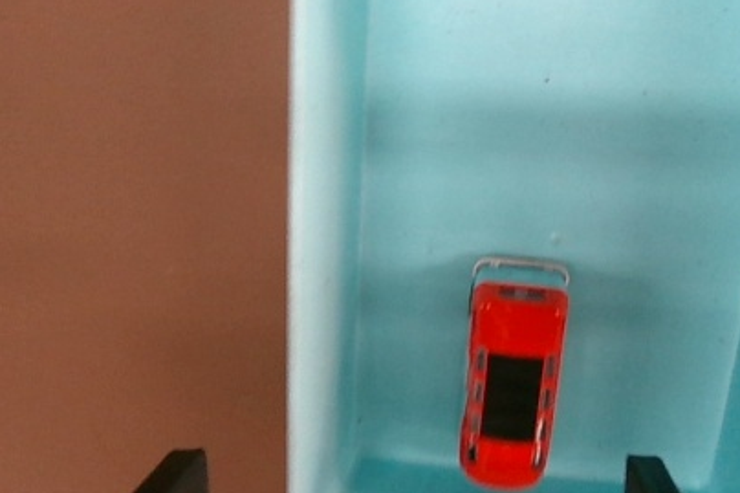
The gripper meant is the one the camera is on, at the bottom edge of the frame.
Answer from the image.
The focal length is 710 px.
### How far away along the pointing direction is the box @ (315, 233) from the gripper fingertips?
About 15.9 centimetres along the axis.

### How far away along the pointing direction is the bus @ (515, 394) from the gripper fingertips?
About 18.6 centimetres along the axis.

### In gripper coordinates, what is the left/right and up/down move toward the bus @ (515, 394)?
The sideways and vertical offset from the gripper's axis to the bus @ (515, 394) is 3.5 centimetres right and 5.2 centimetres down.

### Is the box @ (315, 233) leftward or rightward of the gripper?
Should be left.

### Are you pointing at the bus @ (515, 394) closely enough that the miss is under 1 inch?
No.

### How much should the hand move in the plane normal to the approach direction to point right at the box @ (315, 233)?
Move the gripper 5.6 centimetres left and 3.4 centimetres up.

